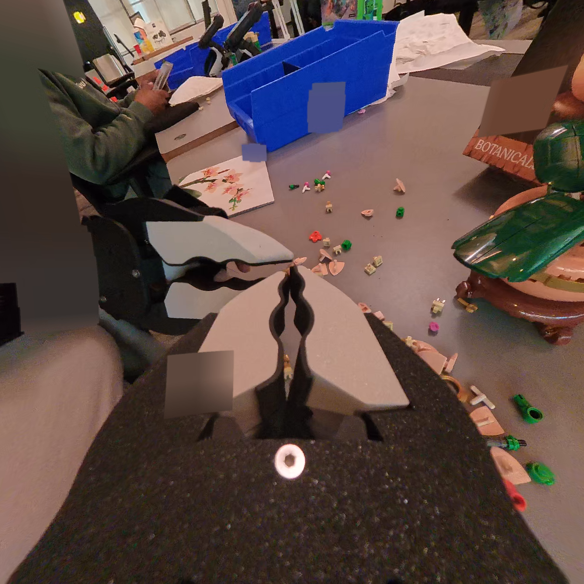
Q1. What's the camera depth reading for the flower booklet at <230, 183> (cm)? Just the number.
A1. 44.0

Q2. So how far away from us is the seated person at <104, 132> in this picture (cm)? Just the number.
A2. 71.4

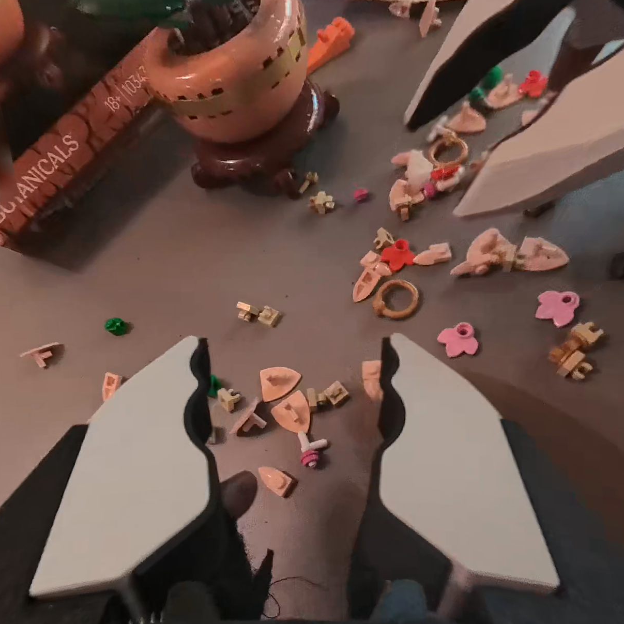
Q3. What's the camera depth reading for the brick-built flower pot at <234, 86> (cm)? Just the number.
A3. 19.8

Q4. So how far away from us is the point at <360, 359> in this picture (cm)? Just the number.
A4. 18.2

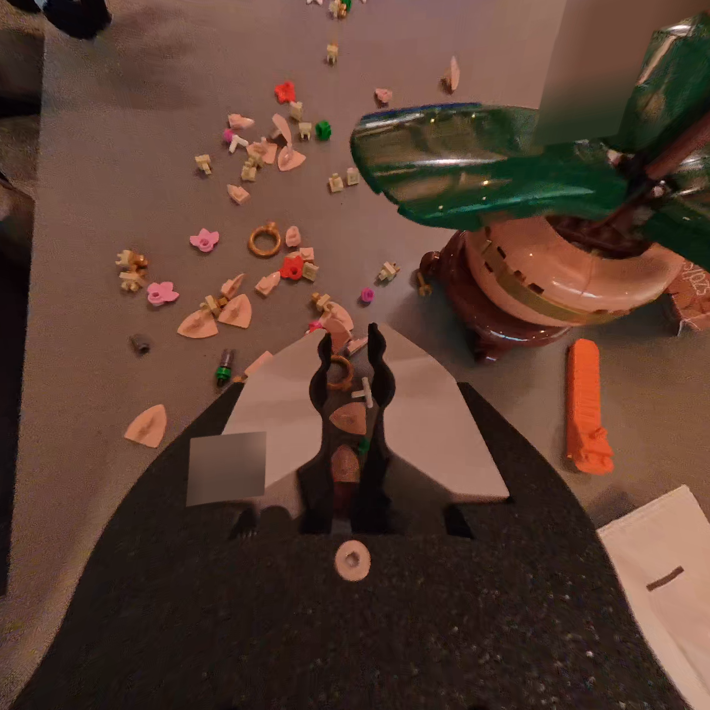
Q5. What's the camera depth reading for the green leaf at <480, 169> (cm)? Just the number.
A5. 6.9

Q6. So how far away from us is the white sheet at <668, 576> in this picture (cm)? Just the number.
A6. 12.9

